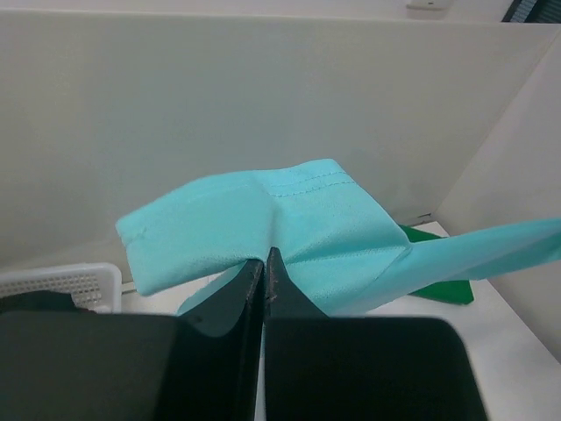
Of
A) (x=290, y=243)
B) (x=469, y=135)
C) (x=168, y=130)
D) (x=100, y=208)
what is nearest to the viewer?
(x=290, y=243)

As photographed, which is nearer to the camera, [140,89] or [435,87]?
[140,89]

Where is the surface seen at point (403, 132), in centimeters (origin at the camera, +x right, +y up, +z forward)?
(26.0, 17.1, 72.6)

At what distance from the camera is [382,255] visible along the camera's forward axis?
17.6cm

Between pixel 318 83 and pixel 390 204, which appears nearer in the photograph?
pixel 318 83

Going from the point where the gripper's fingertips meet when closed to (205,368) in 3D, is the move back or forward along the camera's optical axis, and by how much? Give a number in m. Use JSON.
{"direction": "back", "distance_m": 0.104}

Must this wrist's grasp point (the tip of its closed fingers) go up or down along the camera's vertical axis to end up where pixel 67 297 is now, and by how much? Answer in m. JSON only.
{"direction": "down", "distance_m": 0.135}

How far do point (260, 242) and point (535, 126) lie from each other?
2.862 ft

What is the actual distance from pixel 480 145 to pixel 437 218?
27.4cm

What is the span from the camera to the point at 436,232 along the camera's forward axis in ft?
3.34

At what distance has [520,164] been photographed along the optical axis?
2.658ft

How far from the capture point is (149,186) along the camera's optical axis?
1.901 ft

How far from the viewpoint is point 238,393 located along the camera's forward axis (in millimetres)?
65

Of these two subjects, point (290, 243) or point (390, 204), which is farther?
point (390, 204)

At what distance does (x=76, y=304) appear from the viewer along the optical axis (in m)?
0.65

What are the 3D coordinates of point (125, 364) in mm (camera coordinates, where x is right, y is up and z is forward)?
(-14, -14, 31)

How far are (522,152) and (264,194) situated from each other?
2.813 ft

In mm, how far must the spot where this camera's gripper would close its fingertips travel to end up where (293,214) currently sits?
31

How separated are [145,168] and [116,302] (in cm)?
25.4

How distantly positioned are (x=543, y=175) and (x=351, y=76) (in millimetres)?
533

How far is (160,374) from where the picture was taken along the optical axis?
31mm

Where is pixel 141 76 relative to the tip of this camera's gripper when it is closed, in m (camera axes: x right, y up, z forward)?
(-0.174, 0.194, 0.294)

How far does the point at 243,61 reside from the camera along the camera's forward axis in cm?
48.1

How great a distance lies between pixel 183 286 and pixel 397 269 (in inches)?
26.50

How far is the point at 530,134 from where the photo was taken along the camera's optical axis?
775 millimetres

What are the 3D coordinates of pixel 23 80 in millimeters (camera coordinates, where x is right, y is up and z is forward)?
(-300, 156, 398)

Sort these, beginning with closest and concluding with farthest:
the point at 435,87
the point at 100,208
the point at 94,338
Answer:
the point at 94,338, the point at 100,208, the point at 435,87
